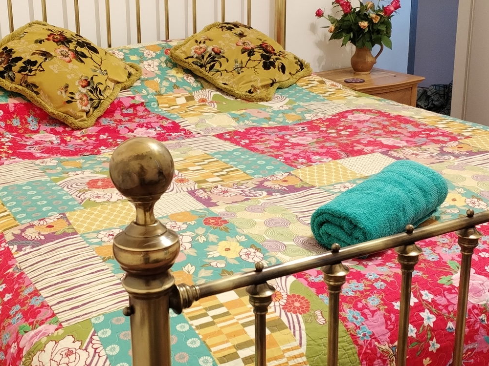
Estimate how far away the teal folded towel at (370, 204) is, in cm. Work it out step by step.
Edge pixels: (320, 243), (439, 173)
Actual span ≈ 27.6 cm
Span in pixels = √((439 − 320)² + (243 − 173)²) = 138 px
Focal length ≈ 780 px
Distance from the camera = focal length × actual span ÷ span in pixels = 780 × 27.6 ÷ 138 = 156.0 cm
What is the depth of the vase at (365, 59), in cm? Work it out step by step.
Edge pixels: (354, 71), (383, 47)
Actual span ≈ 18.8 cm
Span in pixels = √((383 − 354)² + (71 − 47)²) = 38 px
Distance from the camera = focal length × actual span ÷ span in pixels = 780 × 18.8 ÷ 38 = 385.9 cm
